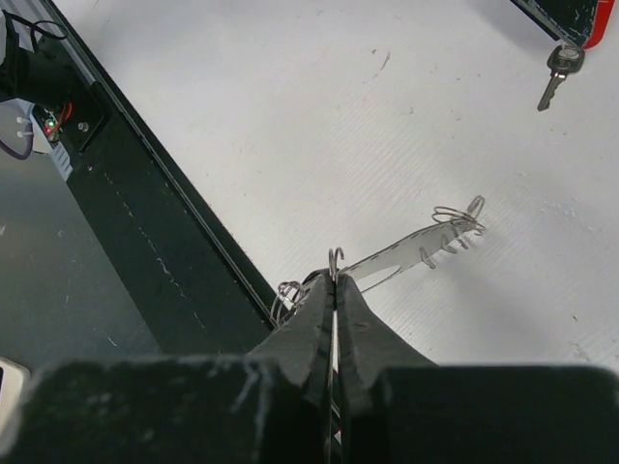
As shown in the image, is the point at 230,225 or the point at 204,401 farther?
the point at 230,225

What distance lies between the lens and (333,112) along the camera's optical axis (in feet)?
1.320

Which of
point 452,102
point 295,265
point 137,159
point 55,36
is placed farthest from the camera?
point 55,36

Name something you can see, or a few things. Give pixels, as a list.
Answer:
- keyring (412, 249)

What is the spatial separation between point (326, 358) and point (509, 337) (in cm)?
28.8

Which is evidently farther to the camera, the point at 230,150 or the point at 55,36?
the point at 55,36

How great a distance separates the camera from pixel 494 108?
33.3cm

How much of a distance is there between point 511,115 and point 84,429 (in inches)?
14.24

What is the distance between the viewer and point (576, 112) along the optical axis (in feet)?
0.996

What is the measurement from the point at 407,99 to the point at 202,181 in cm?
23.9

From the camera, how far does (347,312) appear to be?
105 mm

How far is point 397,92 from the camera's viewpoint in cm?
37.3

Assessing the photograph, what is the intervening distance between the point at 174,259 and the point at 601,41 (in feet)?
1.480

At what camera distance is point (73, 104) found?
58.4 centimetres

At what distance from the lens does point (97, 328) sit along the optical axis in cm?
54.0

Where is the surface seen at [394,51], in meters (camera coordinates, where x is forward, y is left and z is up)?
(0.378, -0.078, 0.165)

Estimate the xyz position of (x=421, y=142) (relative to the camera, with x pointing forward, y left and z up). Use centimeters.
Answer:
(35.9, -9.8, 7.8)

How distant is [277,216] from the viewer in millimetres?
423
